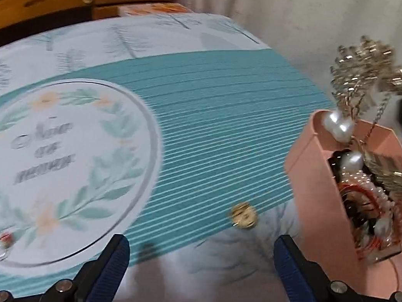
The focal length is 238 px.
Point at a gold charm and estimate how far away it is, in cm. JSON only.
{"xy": [243, 215], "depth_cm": 16.0}
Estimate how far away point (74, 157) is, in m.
0.17
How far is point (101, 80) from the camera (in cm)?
22.7
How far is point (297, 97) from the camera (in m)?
0.27
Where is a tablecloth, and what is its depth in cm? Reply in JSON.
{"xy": [200, 101], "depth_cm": 22.8}
